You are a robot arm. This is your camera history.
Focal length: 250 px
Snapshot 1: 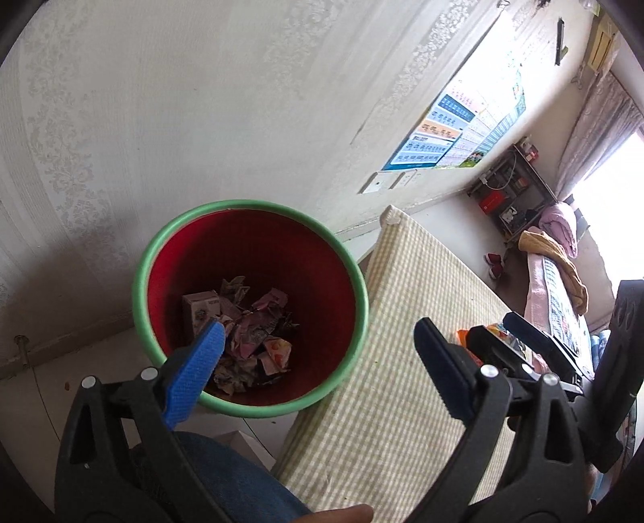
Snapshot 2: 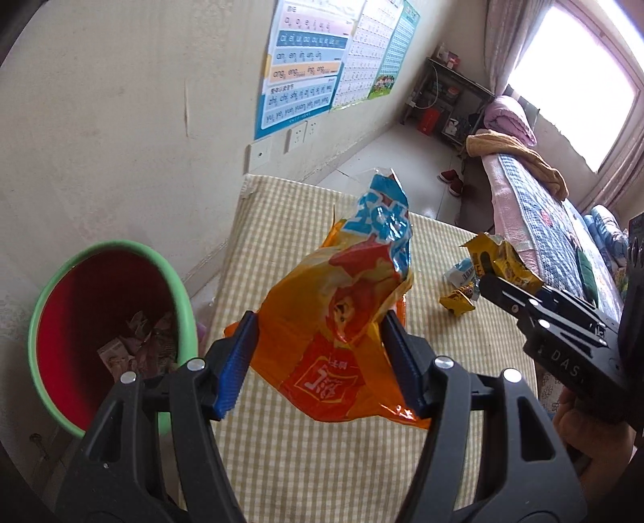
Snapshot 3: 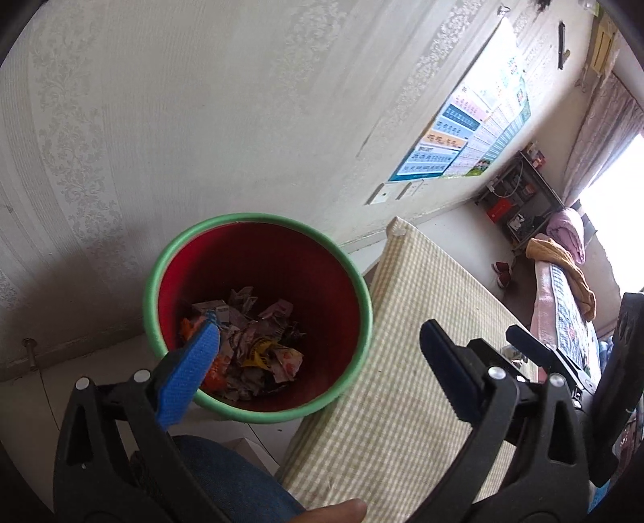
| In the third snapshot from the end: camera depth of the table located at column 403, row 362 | 28.9 cm |
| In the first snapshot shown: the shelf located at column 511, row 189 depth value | 191.1 cm |
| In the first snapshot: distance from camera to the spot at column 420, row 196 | 117.2 cm |
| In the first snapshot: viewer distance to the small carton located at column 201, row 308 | 33.4 cm |
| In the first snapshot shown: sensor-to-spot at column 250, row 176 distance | 38.7 cm |
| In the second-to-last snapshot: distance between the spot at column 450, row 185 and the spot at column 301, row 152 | 118.7 cm |
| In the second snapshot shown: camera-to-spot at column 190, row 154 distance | 41.1 cm |
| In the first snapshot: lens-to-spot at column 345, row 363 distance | 23.0 cm |
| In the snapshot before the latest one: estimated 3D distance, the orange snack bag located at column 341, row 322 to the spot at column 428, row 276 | 30.2 cm |
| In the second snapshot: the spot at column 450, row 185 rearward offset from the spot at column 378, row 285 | 141.0 cm |
